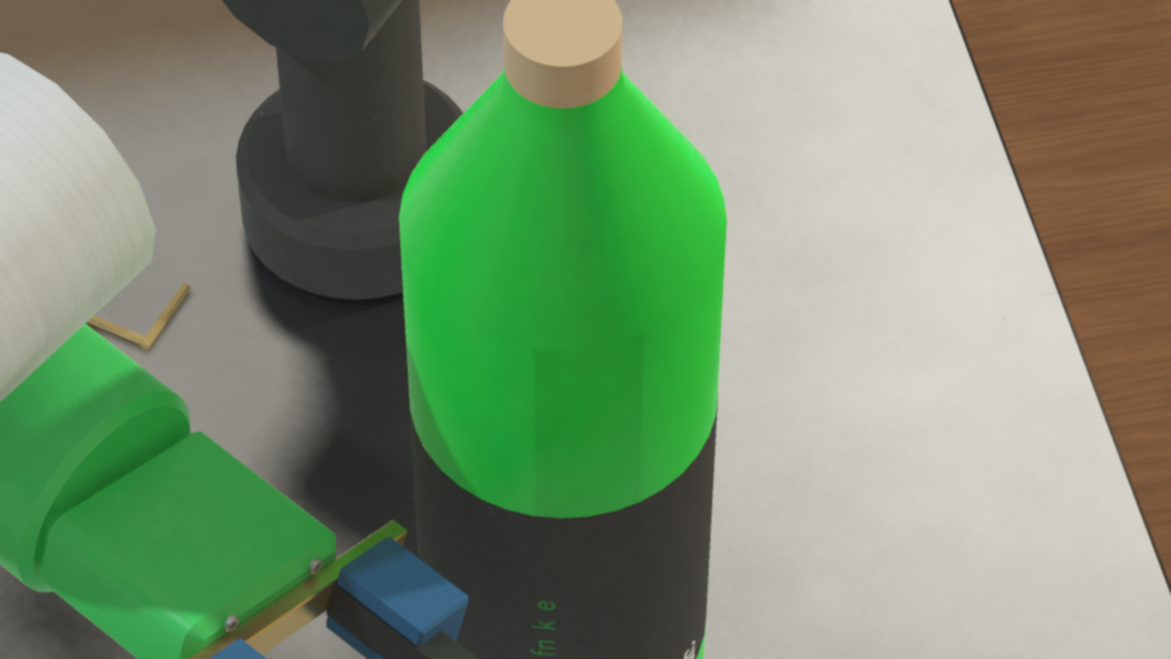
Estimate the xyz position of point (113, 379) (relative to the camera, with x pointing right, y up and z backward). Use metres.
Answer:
(-0.128, -0.014, -1.017)

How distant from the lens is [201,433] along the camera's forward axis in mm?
1039

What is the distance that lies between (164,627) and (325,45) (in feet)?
0.840

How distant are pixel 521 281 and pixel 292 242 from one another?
302mm

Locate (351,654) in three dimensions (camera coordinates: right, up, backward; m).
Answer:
(-0.075, -0.104, -1.192)

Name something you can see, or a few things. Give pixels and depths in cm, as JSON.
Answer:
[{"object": "bottle", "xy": [565, 352], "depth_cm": 97.6}]

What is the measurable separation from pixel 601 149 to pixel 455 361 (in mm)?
80

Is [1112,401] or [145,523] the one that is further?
[1112,401]

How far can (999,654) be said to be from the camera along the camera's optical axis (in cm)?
119.2

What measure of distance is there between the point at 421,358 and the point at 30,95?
13.2cm

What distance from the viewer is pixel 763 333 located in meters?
1.270

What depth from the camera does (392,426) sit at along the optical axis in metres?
1.246

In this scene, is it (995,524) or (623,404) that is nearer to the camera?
(623,404)

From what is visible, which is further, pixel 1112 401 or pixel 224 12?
pixel 1112 401

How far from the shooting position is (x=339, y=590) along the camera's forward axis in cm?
101.6

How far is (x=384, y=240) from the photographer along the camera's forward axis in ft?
4.111

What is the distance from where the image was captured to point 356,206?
1.259 m

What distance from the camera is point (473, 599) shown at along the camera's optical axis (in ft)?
3.557
